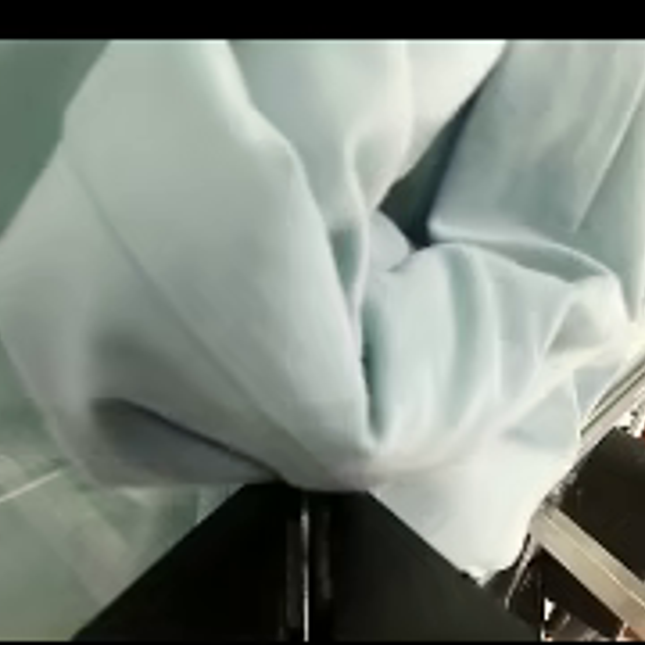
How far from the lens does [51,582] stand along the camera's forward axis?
198 millimetres

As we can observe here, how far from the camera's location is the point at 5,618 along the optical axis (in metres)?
0.190

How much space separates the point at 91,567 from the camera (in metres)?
0.207

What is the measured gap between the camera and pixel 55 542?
0.192m

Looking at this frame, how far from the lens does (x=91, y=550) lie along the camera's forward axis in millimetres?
204

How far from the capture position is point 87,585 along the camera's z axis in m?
0.209

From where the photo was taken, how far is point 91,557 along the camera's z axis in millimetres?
206
